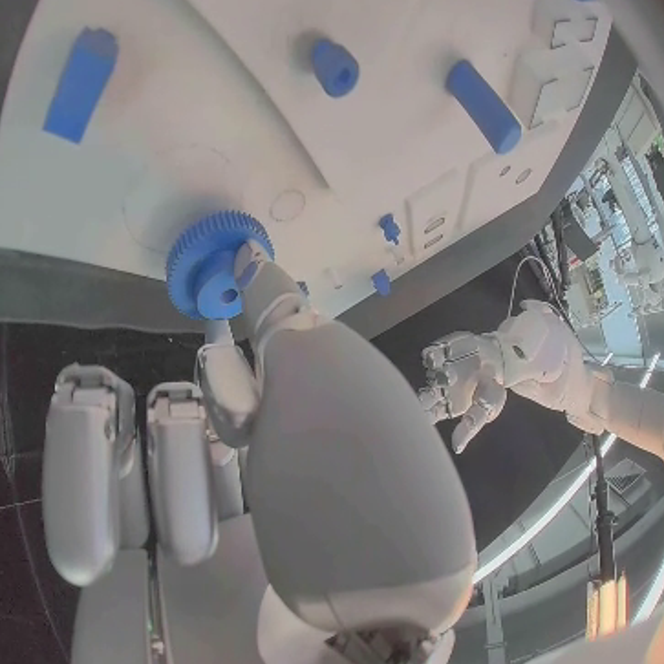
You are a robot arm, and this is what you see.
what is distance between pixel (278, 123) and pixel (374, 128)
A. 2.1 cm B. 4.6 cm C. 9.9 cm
B
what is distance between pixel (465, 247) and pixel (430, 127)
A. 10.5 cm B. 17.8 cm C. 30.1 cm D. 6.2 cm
C
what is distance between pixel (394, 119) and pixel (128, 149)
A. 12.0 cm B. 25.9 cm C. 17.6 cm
A
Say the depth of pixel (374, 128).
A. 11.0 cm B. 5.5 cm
A
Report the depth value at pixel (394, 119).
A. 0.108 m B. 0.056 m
A
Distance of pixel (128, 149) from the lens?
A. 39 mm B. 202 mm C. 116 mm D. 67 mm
D
